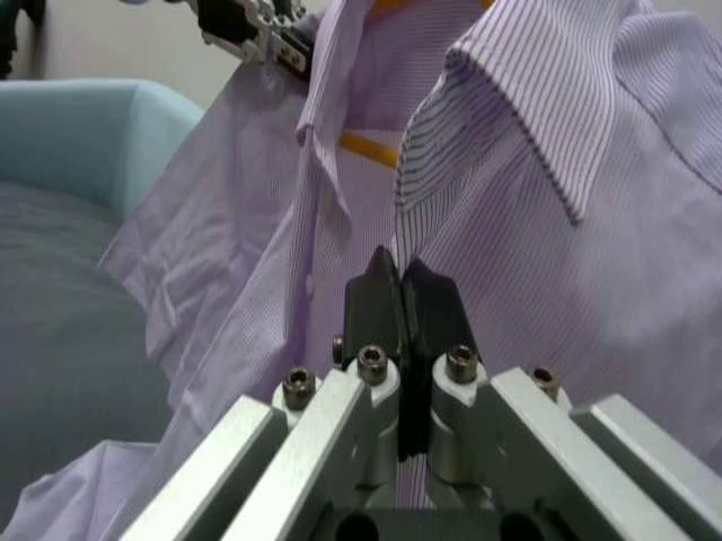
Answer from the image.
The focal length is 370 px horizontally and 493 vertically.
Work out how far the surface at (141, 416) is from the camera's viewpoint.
0.555m
